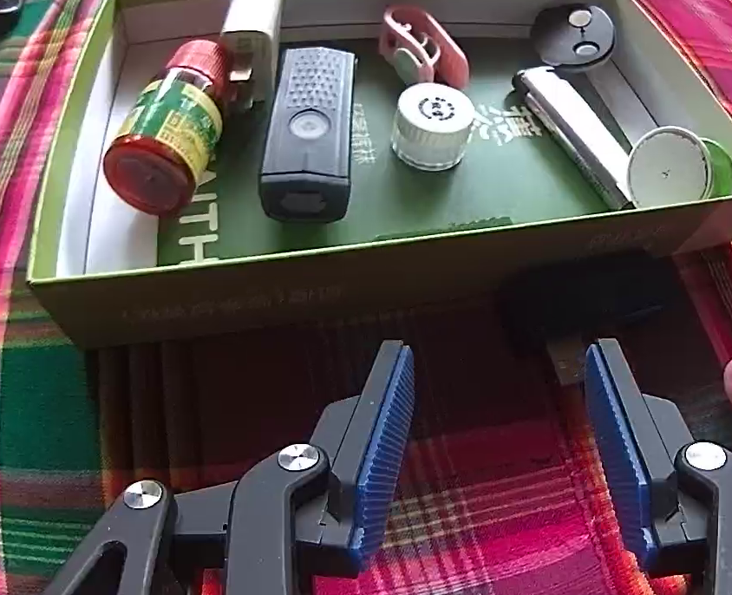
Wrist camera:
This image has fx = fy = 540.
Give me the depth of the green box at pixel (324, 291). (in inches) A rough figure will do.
roughly 5 in
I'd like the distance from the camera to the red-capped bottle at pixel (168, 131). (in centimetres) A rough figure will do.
roughly 14 cm
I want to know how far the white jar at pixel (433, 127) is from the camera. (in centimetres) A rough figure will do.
roughly 17 cm
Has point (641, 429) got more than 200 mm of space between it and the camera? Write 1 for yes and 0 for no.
0
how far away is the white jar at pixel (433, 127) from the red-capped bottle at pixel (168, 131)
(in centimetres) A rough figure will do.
roughly 9 cm
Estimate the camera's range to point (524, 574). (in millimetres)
roughly 123 mm
